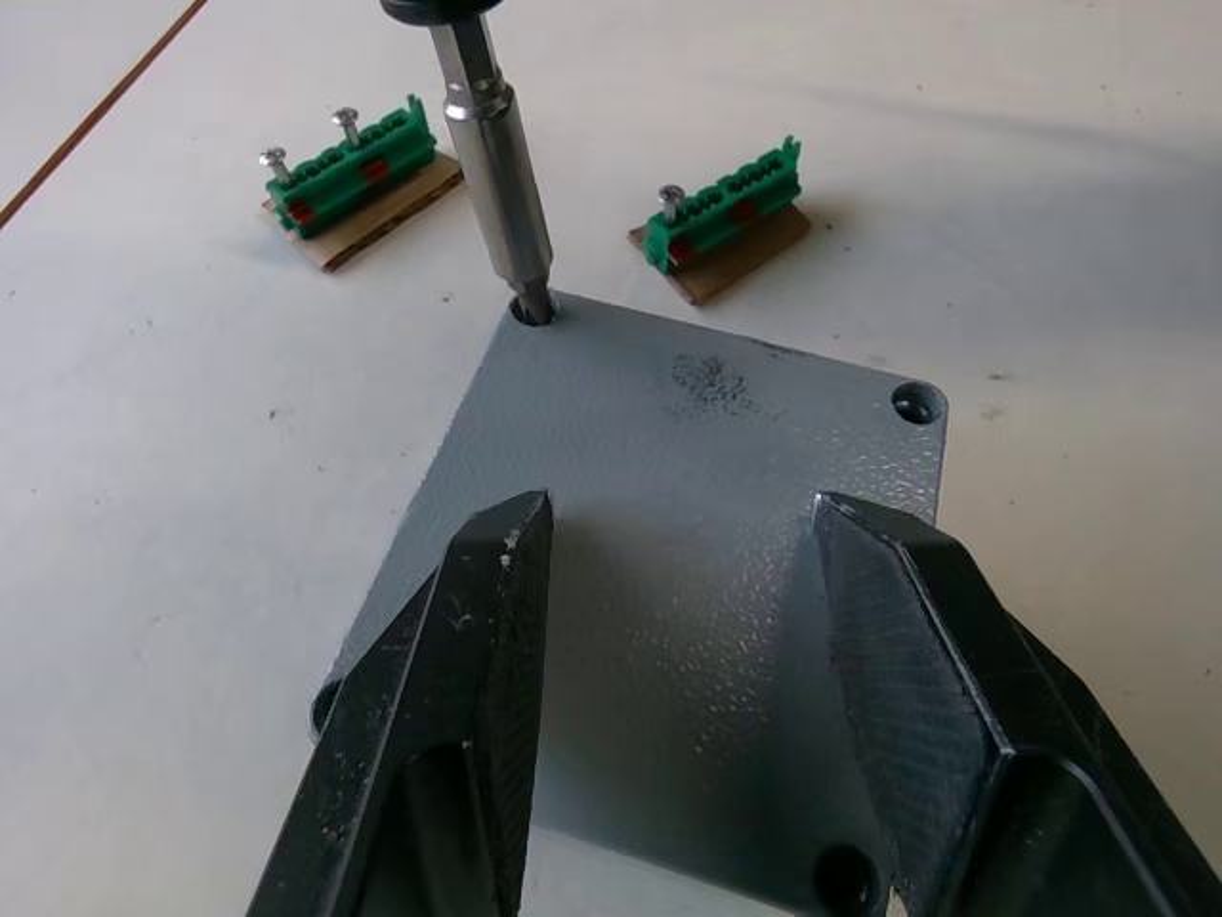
**Question:** Looking at the small green terminal block at (711, 218), how wide is it? In cm, please.
**Answer:** 1.3 cm

**Question:** Work out how long the small green terminal block at (711, 218) is.
A: 1.3 cm
B: 2.4 cm
C: 4.5 cm
D: 0.7 cm
**Answer:** C

**Question:** What's the range from the camera to the small green terminal block at (711, 218)?
A: 18.9 cm
B: 8.7 cm
**Answer:** A

**Question:** what is distance of the small screw at (346, 115) to the camera
A: 19.0 cm
B: 36.9 cm
**Answer:** A

